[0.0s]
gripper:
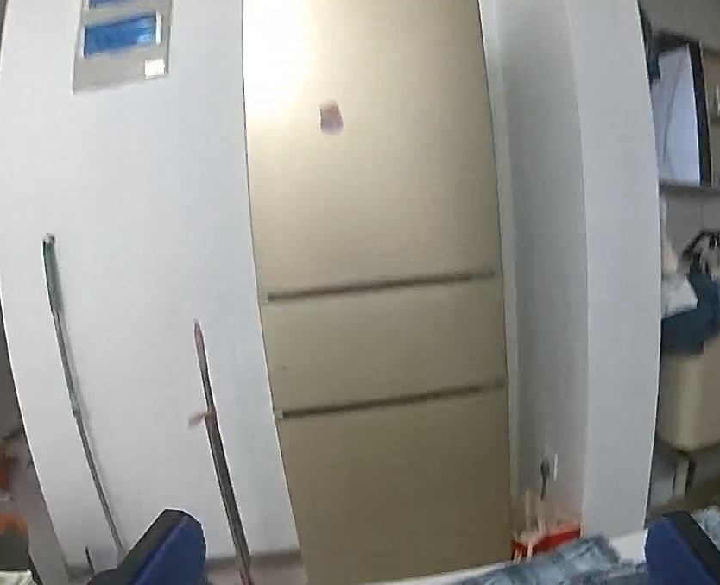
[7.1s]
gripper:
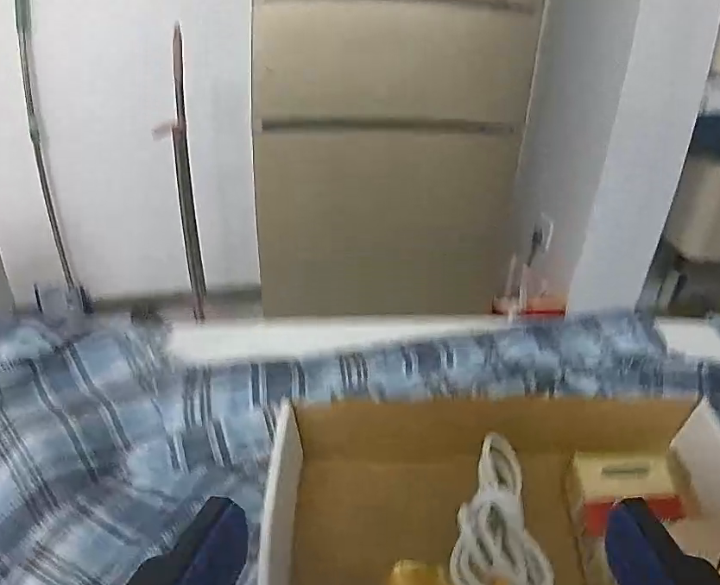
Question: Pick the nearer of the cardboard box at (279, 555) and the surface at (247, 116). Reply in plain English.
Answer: Of the cardboard box at (279, 555) and the surface at (247, 116), nearest the camera position is the cardboard box at (279, 555).

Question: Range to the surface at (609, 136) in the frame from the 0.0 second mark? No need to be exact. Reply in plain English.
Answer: Seen from the camera, the surface at (609, 136) in the frame from the 0.0 second mark lies at a depth of 1.2 m.

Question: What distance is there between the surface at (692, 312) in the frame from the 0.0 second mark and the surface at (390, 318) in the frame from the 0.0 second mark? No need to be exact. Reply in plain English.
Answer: The surface at (692, 312) in the frame from the 0.0 second mark and the surface at (390, 318) in the frame from the 0.0 second mark sit about 0.9 m from each other.

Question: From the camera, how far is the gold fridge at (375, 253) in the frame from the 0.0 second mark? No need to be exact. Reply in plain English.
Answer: The gold fridge at (375, 253) in the frame from the 0.0 second mark lies at roughly 1.1 m from the camera.

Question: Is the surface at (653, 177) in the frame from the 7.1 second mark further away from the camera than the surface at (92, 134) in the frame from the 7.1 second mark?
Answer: No.

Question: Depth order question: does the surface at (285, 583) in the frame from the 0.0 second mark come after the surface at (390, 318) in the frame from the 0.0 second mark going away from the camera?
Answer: Yes.

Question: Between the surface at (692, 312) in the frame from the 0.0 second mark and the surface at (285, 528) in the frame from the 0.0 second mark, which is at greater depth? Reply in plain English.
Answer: Comparing how far the surface at (692, 312) in the frame from the 0.0 second mark and the surface at (285, 528) in the frame from the 0.0 second mark are from the camera, the farther is the surface at (285, 528) in the frame from the 0.0 second mark.

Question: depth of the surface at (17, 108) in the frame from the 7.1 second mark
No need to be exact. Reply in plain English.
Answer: The surface at (17, 108) in the frame from the 7.1 second mark has a depth from the camera of 1.3 m.

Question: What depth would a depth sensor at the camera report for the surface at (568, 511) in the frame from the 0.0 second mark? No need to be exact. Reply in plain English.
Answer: The surface at (568, 511) in the frame from the 0.0 second mark appears at a camera distance of 1.4 m.

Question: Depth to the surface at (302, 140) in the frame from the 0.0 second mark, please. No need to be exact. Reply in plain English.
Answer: The surface at (302, 140) in the frame from the 0.0 second mark sits 1.1 m from the camera.

